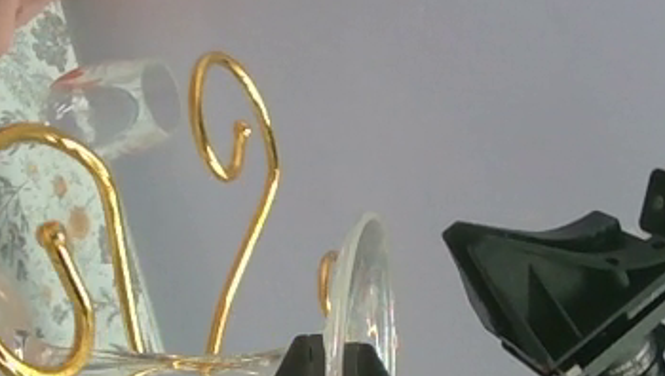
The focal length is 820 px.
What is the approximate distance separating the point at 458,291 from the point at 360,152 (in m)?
0.175

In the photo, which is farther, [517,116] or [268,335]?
[268,335]

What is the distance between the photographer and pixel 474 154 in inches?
32.01

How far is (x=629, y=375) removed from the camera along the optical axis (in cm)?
46.4

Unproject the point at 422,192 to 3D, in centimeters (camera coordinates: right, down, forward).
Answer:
(9.2, 0.6, 83.1)

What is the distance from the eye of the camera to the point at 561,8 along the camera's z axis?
0.771 meters

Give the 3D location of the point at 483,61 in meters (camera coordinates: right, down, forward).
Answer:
(0.147, -0.121, 0.796)

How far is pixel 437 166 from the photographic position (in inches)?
32.43

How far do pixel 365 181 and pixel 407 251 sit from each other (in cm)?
8.5

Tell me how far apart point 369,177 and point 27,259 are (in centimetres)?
34.1

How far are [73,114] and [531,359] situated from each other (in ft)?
1.136

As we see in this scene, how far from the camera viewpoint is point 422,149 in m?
0.825

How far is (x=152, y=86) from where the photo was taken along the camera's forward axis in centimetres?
57.4

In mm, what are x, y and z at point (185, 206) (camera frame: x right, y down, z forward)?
(-160, 21, 900)

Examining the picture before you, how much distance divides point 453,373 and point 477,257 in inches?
18.13

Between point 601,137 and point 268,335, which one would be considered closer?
point 601,137

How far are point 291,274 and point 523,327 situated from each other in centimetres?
47.3

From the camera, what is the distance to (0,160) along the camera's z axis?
2.214 ft

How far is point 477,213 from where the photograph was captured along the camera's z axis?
82.0cm

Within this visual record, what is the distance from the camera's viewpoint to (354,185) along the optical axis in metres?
0.848
